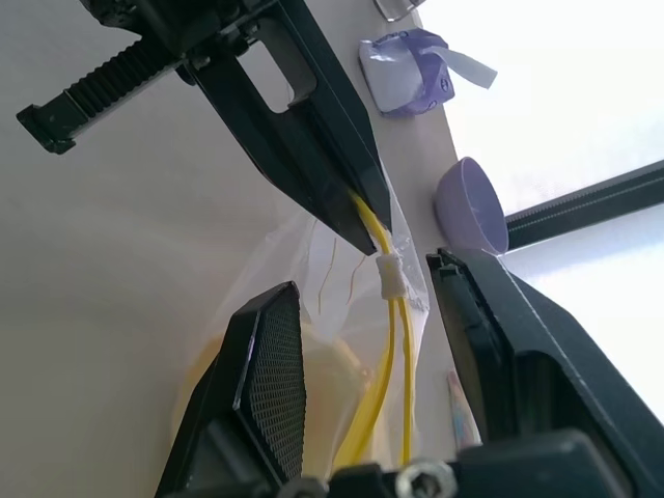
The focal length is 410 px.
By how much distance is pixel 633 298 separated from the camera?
27.87 inches

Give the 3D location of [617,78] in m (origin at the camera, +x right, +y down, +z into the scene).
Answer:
(0.495, -0.288, 0.686)

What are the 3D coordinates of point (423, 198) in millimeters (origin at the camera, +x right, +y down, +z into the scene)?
(126, -64, 530)

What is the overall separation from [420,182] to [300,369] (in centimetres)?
46.4

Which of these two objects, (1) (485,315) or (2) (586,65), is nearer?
(1) (485,315)

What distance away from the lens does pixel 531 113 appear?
756mm

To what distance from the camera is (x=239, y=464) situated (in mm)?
66

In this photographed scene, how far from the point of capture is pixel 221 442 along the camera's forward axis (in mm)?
65

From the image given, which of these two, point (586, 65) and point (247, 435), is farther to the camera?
point (586, 65)

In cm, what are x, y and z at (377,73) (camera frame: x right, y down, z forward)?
(5.9, -20.4, 47.4)

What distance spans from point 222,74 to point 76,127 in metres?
0.04

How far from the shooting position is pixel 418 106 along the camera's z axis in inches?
19.42

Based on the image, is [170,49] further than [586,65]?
No

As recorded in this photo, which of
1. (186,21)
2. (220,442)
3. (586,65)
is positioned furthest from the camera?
(586,65)

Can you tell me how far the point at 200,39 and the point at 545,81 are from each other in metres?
0.80

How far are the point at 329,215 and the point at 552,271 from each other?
0.77m

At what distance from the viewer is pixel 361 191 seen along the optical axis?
12.0cm

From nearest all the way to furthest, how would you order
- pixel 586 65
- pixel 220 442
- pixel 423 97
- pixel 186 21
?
pixel 220 442, pixel 186 21, pixel 423 97, pixel 586 65

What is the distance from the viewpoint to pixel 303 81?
11.4cm

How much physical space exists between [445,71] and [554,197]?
1.481 ft

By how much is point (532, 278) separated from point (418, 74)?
50.0 cm

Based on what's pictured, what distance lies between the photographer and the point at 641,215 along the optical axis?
688 mm

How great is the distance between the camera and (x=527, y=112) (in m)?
0.76
